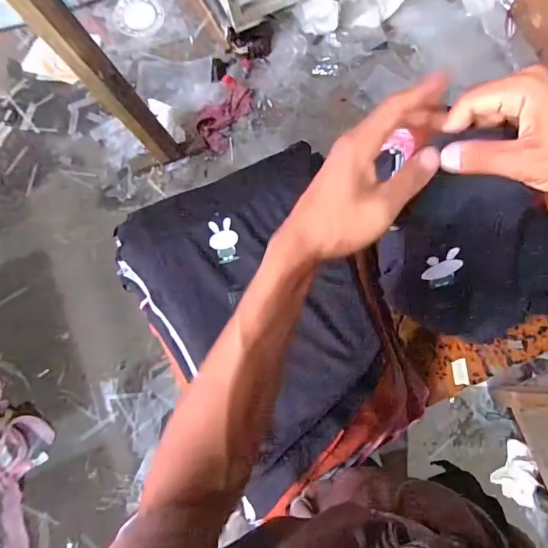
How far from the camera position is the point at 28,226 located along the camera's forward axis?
1.78 m

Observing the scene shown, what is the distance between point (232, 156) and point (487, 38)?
1102mm

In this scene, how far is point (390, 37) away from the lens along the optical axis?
1714 mm

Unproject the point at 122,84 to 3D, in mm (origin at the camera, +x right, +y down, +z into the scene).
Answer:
(-396, -523, 1318)

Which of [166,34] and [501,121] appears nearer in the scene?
[501,121]

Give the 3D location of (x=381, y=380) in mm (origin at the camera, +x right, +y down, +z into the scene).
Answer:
(170, 166, 633)

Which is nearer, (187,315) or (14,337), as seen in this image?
(187,315)

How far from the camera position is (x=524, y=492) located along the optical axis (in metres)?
1.22

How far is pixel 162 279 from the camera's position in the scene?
729 mm

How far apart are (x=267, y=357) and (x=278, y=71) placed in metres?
1.64

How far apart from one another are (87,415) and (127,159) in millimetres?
925

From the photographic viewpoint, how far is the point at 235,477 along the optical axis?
356 mm

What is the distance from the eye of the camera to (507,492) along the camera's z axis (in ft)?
4.07

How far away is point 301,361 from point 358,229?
37.9 cm

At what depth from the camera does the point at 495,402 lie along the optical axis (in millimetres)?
1311

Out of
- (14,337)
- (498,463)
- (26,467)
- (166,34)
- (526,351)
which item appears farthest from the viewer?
(166,34)

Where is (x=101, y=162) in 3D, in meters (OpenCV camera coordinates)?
(-0.615, -0.410, 1.781)

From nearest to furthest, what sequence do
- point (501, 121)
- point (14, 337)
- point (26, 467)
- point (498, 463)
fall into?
1. point (501, 121)
2. point (498, 463)
3. point (26, 467)
4. point (14, 337)

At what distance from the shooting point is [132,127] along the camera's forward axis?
58.47 inches

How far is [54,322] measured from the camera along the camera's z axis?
165.6 cm

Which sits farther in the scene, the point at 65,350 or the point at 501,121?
the point at 65,350

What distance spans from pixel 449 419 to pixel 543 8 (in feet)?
5.20

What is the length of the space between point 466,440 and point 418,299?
0.90 m
